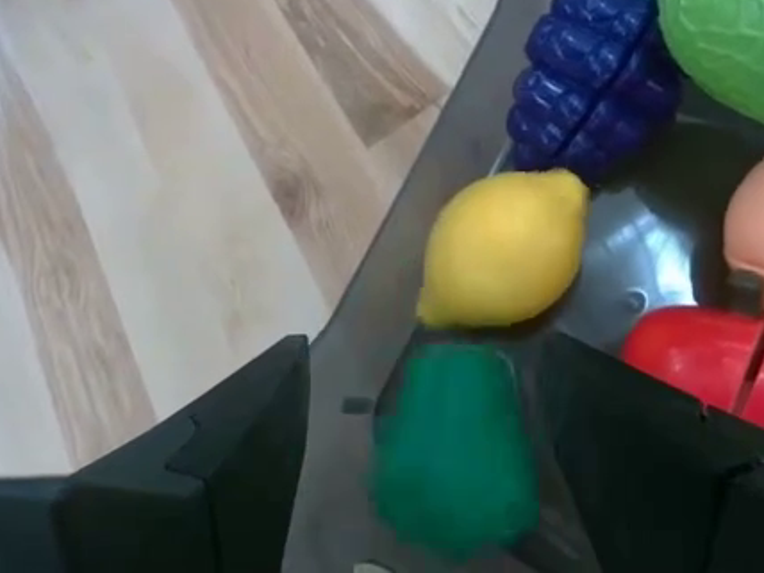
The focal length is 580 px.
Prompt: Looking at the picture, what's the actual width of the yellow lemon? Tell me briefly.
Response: A grasp on the yellow lemon requires a jaw opening of about 4.4 centimeters.

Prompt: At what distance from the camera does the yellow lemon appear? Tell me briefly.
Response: The range from the camera to the yellow lemon is 16.3 centimeters.

